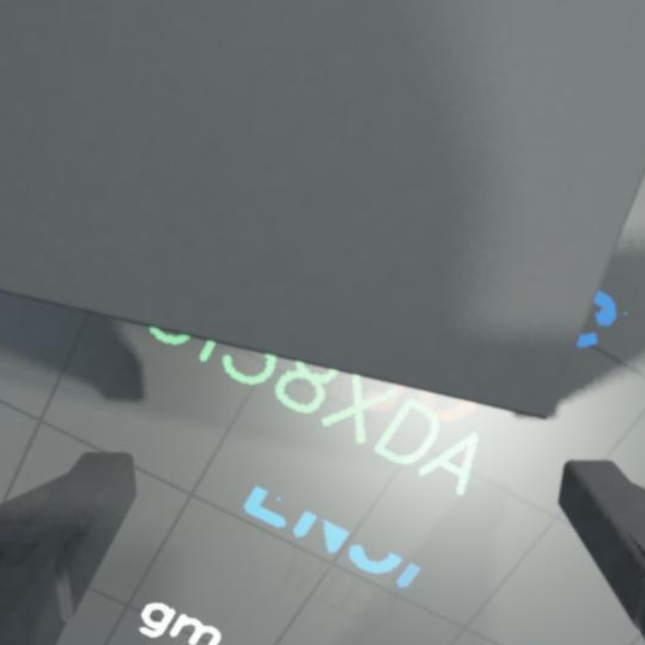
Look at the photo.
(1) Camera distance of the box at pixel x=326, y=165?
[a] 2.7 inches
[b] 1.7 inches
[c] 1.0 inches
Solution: [a]
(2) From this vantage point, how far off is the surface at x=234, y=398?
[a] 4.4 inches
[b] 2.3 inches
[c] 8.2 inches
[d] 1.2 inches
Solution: [a]
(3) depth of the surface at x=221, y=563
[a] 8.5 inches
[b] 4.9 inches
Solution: [b]
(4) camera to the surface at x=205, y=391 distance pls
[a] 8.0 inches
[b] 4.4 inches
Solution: [b]
